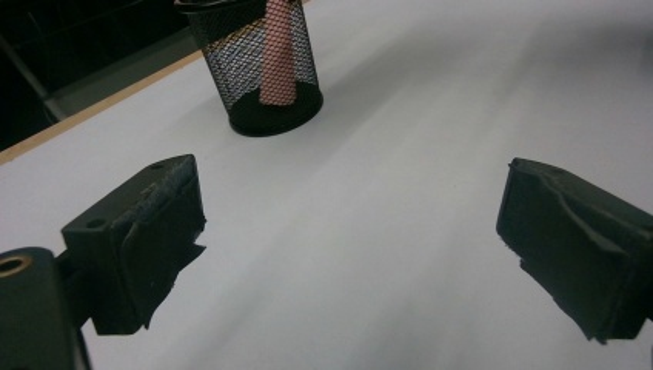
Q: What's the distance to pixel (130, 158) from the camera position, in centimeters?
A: 28.2cm
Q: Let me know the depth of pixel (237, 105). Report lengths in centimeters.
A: 25.9cm
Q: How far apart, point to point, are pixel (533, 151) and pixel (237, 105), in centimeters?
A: 20.6cm
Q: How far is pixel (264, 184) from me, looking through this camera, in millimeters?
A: 222mm
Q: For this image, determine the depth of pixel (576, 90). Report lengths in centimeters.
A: 23.7cm
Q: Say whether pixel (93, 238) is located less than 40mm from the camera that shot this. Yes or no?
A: No
